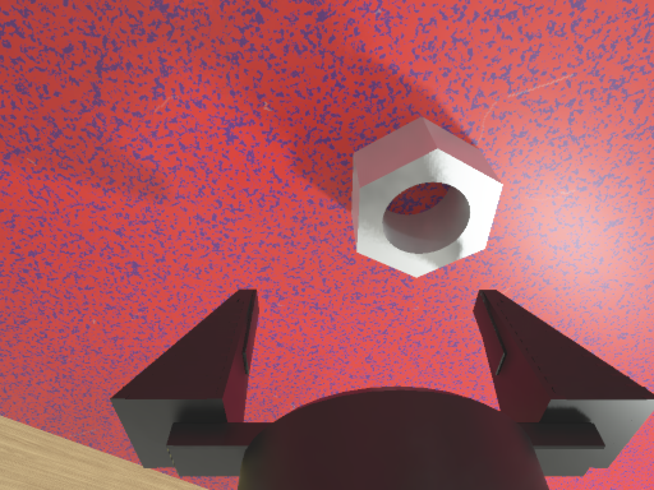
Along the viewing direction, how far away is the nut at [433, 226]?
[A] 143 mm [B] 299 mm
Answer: [A] 143 mm
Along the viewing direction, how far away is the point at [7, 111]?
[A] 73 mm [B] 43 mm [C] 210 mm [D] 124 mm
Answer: [D] 124 mm
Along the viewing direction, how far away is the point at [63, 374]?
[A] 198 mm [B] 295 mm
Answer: [A] 198 mm
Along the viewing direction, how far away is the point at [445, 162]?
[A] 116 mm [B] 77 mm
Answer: [A] 116 mm
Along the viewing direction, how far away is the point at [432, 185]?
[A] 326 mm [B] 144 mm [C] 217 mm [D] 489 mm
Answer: [B] 144 mm
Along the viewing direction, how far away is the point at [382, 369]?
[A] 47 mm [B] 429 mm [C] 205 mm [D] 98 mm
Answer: [C] 205 mm
